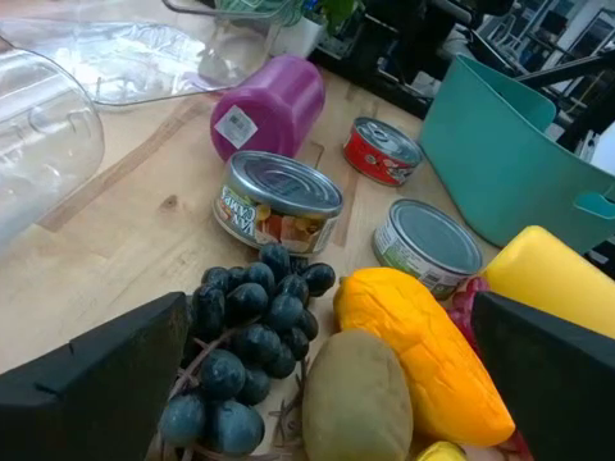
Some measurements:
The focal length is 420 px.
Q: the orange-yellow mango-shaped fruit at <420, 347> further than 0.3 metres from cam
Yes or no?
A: no
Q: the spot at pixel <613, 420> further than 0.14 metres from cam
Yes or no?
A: no
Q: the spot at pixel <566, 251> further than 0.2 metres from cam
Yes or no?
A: yes
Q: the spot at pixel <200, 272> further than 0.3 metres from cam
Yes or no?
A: no
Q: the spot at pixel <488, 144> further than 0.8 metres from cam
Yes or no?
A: no
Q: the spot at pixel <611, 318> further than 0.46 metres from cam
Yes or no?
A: no
